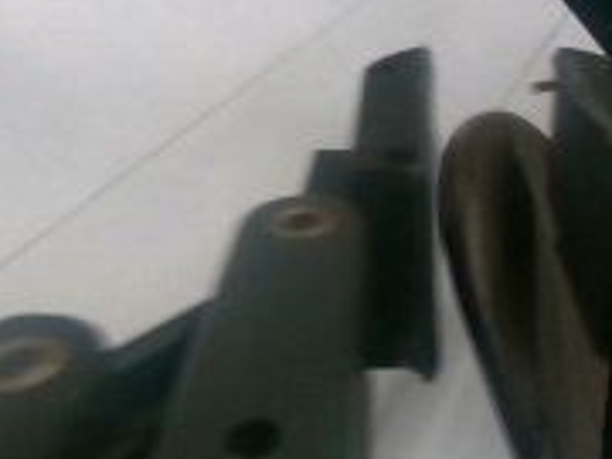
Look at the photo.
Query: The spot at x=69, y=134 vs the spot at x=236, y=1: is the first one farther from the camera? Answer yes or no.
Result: no
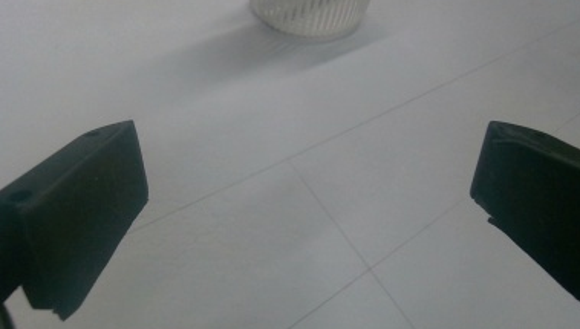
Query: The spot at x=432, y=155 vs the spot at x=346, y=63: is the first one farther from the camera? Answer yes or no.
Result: no
